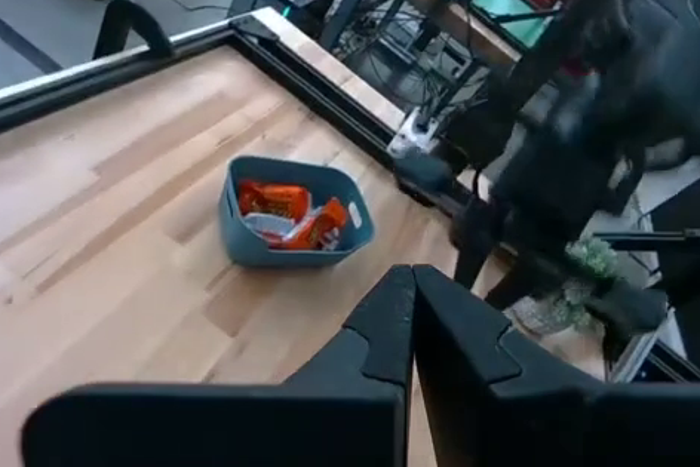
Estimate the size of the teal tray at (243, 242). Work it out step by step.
Real span ≈ 16.1 cm
Opposite edges: (218, 212), (368, 212)
Span in pixels = 368 - 218 = 150 px
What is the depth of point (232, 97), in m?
0.63
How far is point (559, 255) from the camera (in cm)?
31.3
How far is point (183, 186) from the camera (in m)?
0.49
